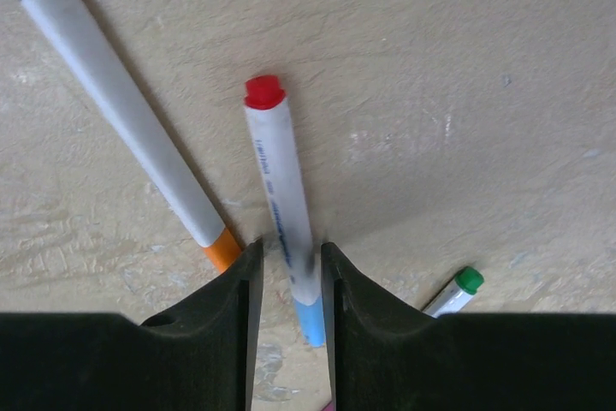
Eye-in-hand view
[request] how wide the cap at (265,93) is in centimetres?
[reply] 1.1
[request] Depth estimate for the cap at (265,93), please. I need it in centimetres.
[reply] 10.6
